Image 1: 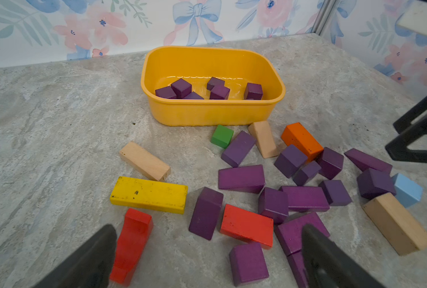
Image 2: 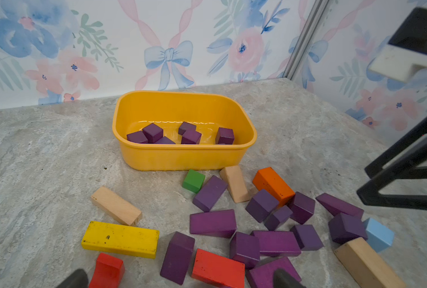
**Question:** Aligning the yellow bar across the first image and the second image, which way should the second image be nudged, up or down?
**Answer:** Up.

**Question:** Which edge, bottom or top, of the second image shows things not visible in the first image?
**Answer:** Top.

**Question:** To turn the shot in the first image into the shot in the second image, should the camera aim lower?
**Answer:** No.

